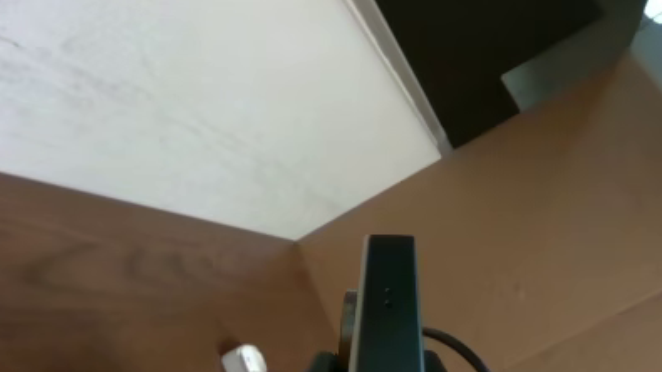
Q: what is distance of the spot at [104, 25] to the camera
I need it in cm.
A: 45.0
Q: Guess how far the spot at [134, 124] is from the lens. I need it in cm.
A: 57.7
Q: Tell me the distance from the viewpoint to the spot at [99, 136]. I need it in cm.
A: 57.0
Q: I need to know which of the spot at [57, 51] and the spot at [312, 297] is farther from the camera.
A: spot at [312, 297]
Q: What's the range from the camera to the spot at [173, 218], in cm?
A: 78.1
